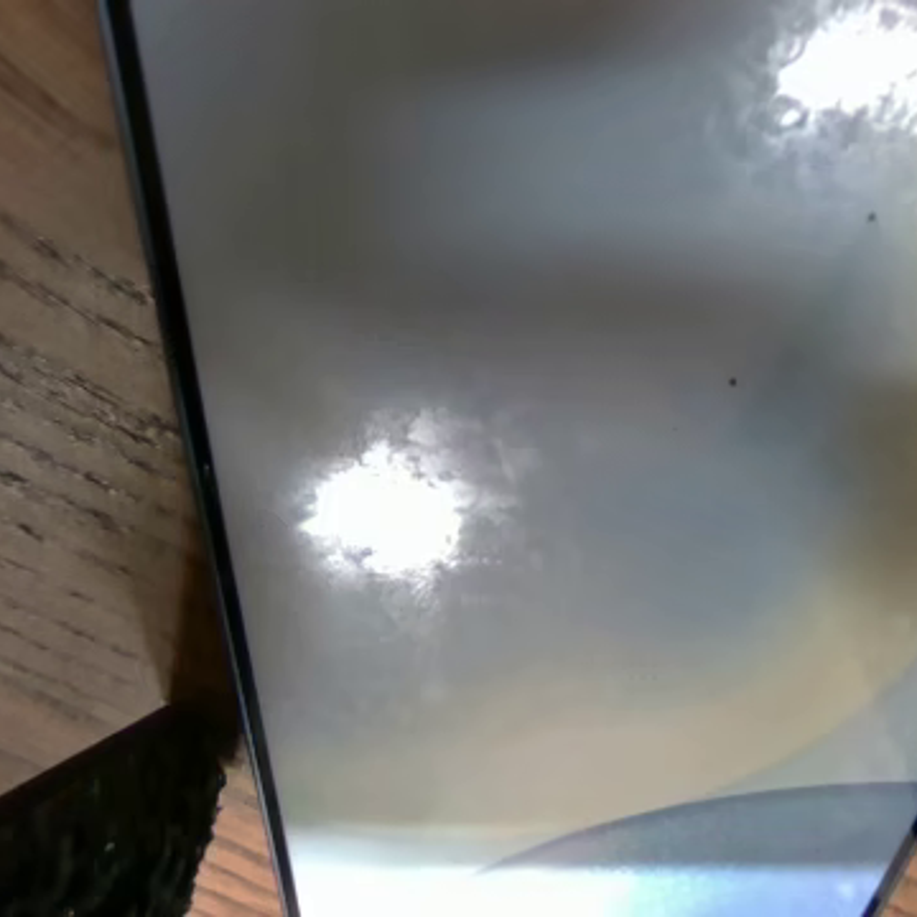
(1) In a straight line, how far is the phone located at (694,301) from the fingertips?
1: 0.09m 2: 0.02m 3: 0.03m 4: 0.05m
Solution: 4
